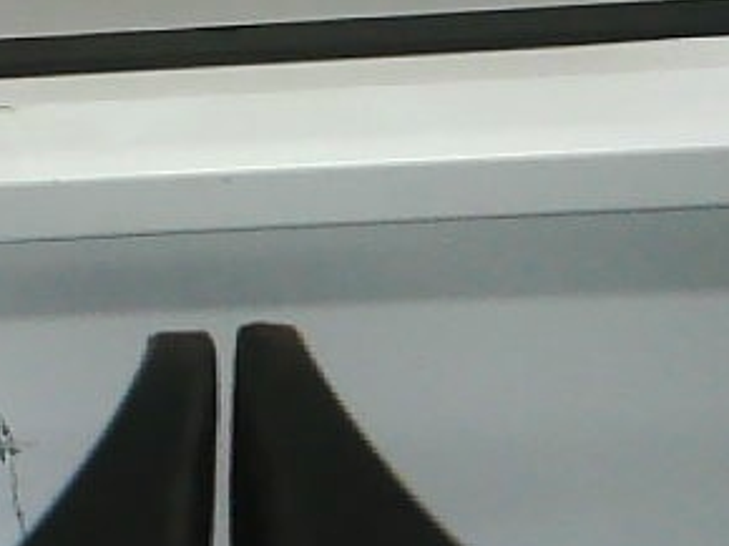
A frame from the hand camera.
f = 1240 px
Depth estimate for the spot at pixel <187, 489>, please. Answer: 0.089 meters
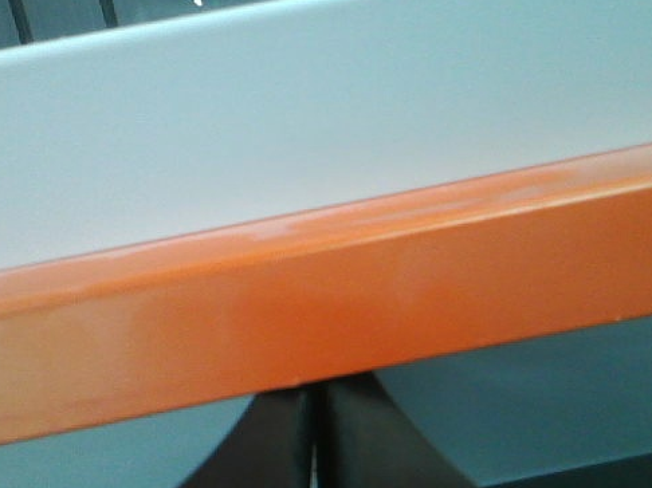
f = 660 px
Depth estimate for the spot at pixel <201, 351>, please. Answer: 0.095 meters
